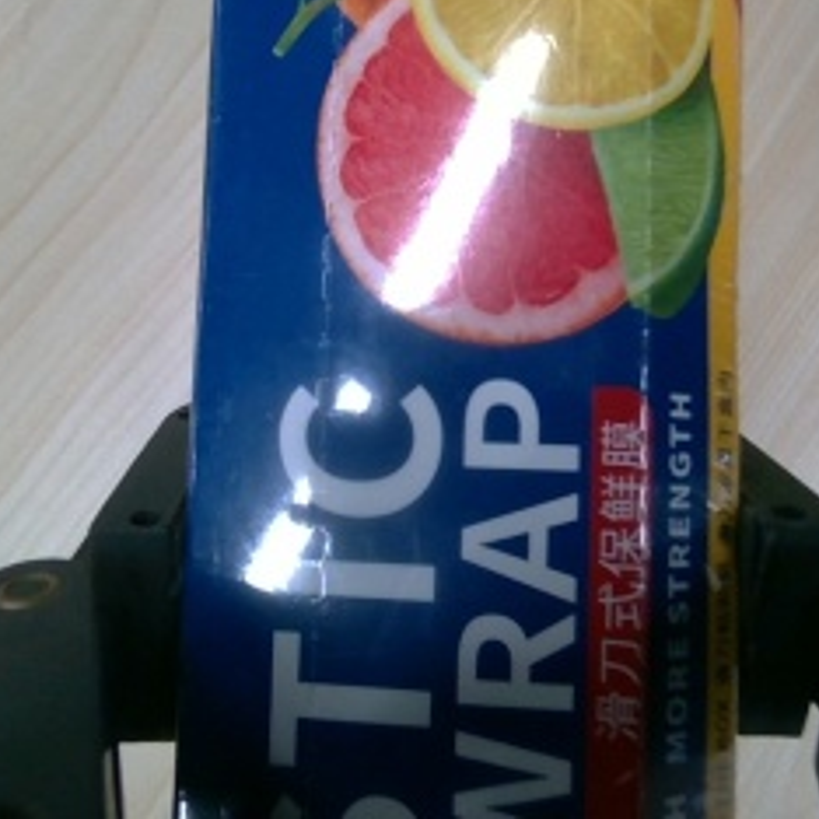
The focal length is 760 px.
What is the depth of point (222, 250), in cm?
7.7
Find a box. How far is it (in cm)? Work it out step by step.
Pixel: (460, 638)
Edges: (197, 399), (733, 399)
Apparent span = 733 − 197 = 536 px
Real span ≈ 5.2 cm
Depth = focal length × real span / apparent span = 760 × 5.2 / 536 = 7.4 cm
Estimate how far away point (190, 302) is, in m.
0.235
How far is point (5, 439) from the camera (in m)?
0.229
